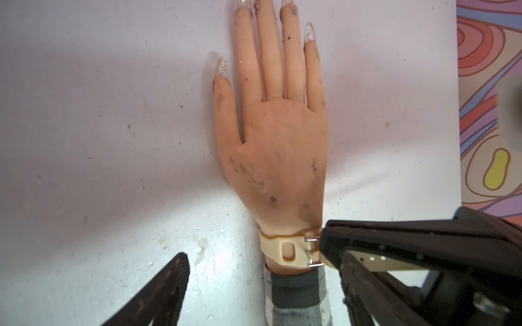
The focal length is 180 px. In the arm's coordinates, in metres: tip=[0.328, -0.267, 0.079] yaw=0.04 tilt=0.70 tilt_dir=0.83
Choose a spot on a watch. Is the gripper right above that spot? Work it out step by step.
Watch: pixel (285, 251)
Spot straight below the gripper: (221, 227)
Offset right in the image ~ 0.040 m
Offset up in the image ~ -0.015 m
Image right, in the arm's axes = (cos(yaw), sin(yaw)) = (cos(0.04), sin(0.04)) = (0.999, 0.040)
Image up, in the arm's axes = (-sin(yaw), cos(yaw)) = (-0.040, 0.999)
Move = offset right * image right + offset up * image up = 0.040 * (0.999, 0.040) + (-0.015) * (-0.040, 0.999) = (0.041, -0.013) m
Target = tip + move = (0.328, -0.267) + (0.041, -0.013) = (0.369, -0.280) m
Length of the move = sqrt(0.041**2 + (-0.013)**2) = 0.043 m
Lined up (within 0.02 m)? 0.043 >= 0.02, so no
